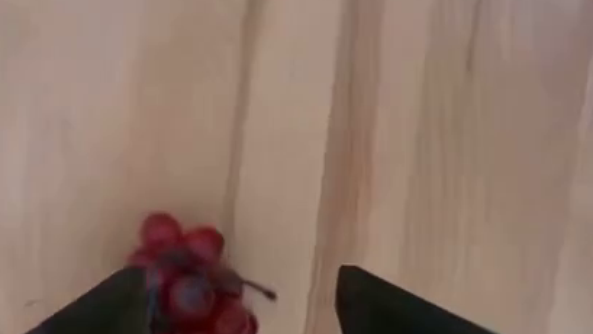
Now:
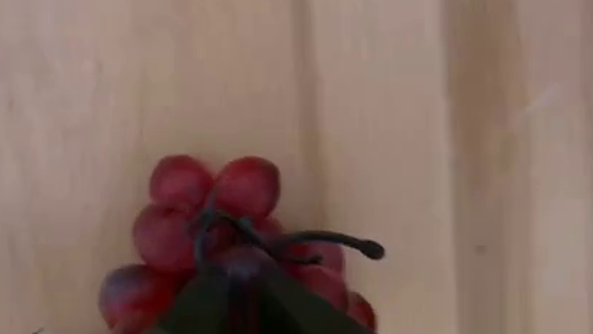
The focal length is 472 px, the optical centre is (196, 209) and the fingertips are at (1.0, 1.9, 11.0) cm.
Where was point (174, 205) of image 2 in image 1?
[157, 246]
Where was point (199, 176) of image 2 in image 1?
[175, 230]
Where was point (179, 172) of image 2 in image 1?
[162, 226]
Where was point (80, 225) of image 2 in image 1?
[74, 241]
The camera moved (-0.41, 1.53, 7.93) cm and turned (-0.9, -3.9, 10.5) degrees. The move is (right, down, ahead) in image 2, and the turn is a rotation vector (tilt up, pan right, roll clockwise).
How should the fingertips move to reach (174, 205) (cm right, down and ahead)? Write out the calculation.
In image 1: (157, 246)
Lens distortion: small
With the camera's turn undone = (157, 246) rotated by (0.9, 3.9, -10.5) degrees = (196, 242)
Shift in y = 242 − 205 = 37 px
Pixels from centre = 242 − 209 = 33 px
Depth = (focal length × move down − pixels from centre × move ahead) ÷ shift = (472 × 1.53 − 33 × 7.93) ÷ 37 = (722.16 − 261.69) ÷ 37 = 460.47 ÷ 37 = 12.4 cm
Right of the camera = (x − centre x) × depth ÷ focal length = (174 − 196) × 12.4 ÷ 472 = -0.6 cm
Down from the camera = (y − centre y) × depth ÷ focal length = (205 − 209) × 12.4 ÷ 472 = -0.1 cm
Offset = (right, down, depth) − fingertips = (-0.6, -0.1, 12.4) − (1.0, 1.9, 11.0) = (-1.6, -2.0, 1.4) cm
If I closed now, would that point be between the fingertips? no
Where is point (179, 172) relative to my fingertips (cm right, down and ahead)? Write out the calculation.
In image 1: (162, 226)
Lens distortion: small
With the camera's turn undone = (162, 226) rotated by (0.9, 3.9, -10.5) degrees = (197, 222)
Shift in y = 222 − 172 = 50 px
Pixels from centre = 222 − 209 = 13 px
Depth = (focal length × move down − pixels from centre × move ahead) ÷ shift = (472 × 1.53 − 13 × 7.93) ÷ 50 = (722.16 − 103.09) ÷ 50 = 619.07 ÷ 50 = 12.4 cm
Right of the camera = (x − centre x) × depth ÷ focal length = (179 − 196) × 12.4 ÷ 472 = -0.4 cm
Down from the camera = (y − centre y) × depth ÷ focal length = (172 − 209) × 12.4 ÷ 472 = -1.0 cm
Offset = (right, down, depth) − fingertips = (-0.4, -1.0, 12.4) − (1.0, 1.9, 11.0) = (-1.4, -2.9, 1.4) cm
If I closed now, would that point be between the fingertips? no
